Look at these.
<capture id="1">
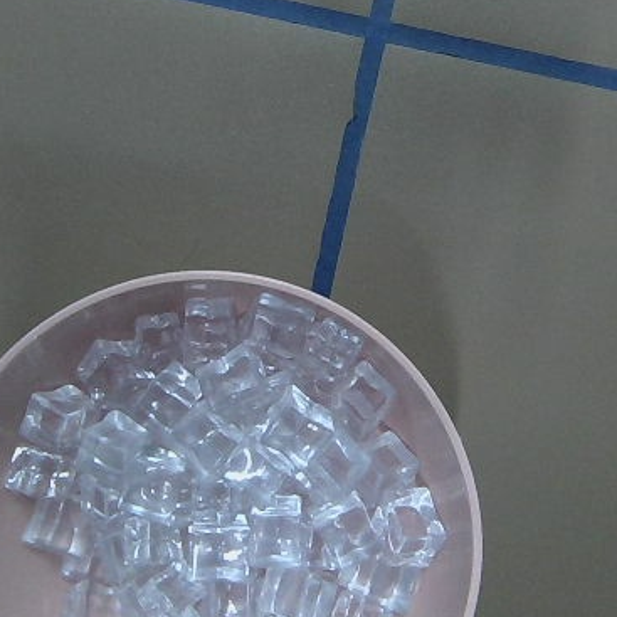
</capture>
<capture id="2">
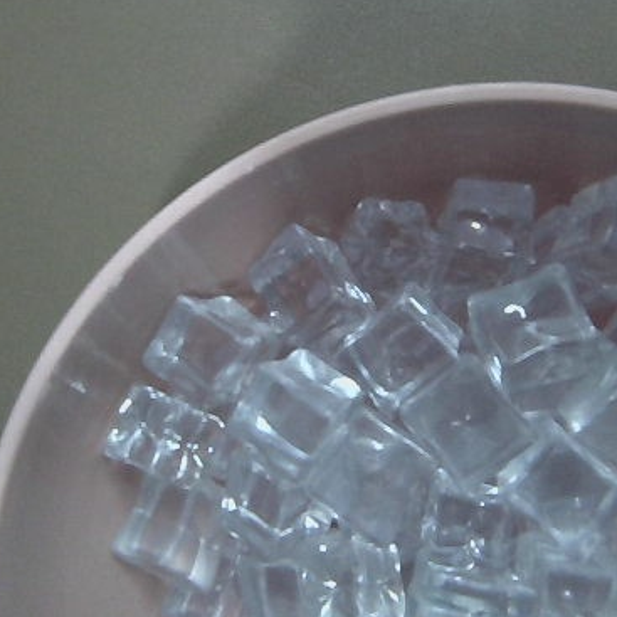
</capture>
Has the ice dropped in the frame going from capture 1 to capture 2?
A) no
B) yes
A
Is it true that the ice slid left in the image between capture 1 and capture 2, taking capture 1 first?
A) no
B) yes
B
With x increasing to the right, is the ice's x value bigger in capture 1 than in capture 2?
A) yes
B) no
A
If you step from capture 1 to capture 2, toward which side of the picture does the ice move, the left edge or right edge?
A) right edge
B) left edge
B
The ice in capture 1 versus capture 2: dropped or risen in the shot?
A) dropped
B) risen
A
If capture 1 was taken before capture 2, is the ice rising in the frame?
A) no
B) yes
B
